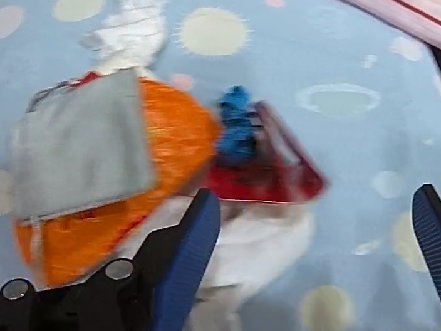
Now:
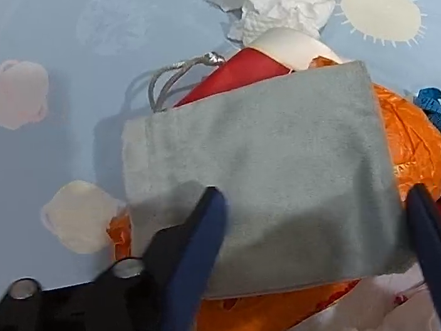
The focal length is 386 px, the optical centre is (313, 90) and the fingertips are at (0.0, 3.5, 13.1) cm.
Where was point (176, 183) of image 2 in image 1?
[34, 154]
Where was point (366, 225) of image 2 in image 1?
[127, 164]
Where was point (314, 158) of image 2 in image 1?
[101, 127]
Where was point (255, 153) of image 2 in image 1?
[72, 129]
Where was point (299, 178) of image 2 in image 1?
[92, 141]
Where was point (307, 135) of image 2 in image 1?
[99, 114]
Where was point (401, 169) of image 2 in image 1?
[162, 131]
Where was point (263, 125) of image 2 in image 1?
[77, 112]
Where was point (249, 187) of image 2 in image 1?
[68, 149]
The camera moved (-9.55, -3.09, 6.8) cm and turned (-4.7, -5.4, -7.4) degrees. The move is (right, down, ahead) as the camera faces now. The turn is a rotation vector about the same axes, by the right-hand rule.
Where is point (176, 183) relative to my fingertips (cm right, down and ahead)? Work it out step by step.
In image 1: (34, 154)
Lens distortion: significant, but it mostly cancels in the depth
With the camera's turn undone = (34, 154) rotated by (4.7, 5.4, 7.4) degrees = (84, 87)
Disparity in y = 87 - 183 = -96 px
Pixels from centre = 87 - 90 = -3 px
Depth = (focal length × move down - pixels from centre × move ahead) / disparity = (386 × (-3.09) - (-3) × 6.8) / (-96) = (-1192.74 - (-20.4)) / (-96) = -1172.34 / (-96) = 12.2 cm
Right of the camera ≈ -4.7 cm
Down from the camera ≈ 3.2 cm
Offset = (right, down, depth) - fingertips = (-4.7, 3.2, 12.2) - (0.0, 3.5, 13.1) = (-4.7, -0.3, -0.9) cm
Between the fingers? maybe
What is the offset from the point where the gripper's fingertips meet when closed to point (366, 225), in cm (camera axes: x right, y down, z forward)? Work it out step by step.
In image 1: (127, 164)
Lens distortion: too large to triangulate
Estimated depth ≈ 11.2 cm
Right of the camera ≈ 1.6 cm
Down from the camera ≈ 4.1 cm
Offset = (right, down, depth) - fingertips = (1.6, 4.1, 11.2) - (0.0, 3.5, 13.1) = (1.6, 0.6, -1.9) cm
Between the fingers? yes
